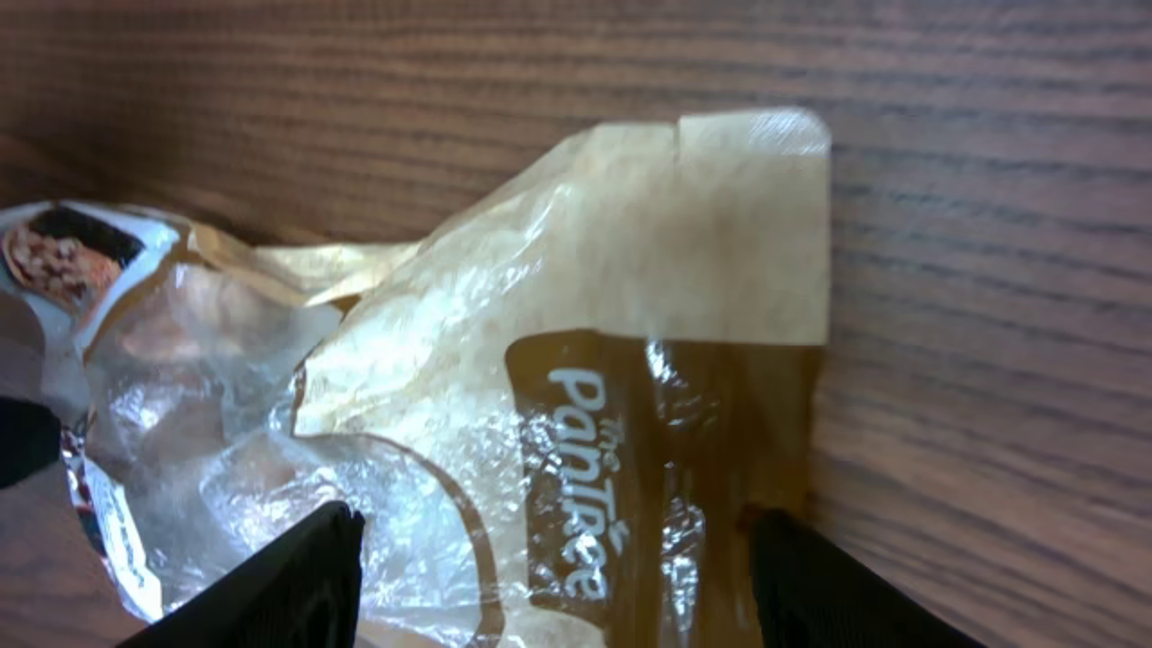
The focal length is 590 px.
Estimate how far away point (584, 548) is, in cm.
13.4
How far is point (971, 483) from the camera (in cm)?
12.3
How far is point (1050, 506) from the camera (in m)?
0.118
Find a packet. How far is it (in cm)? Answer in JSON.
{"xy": [546, 398], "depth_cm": 13.4}
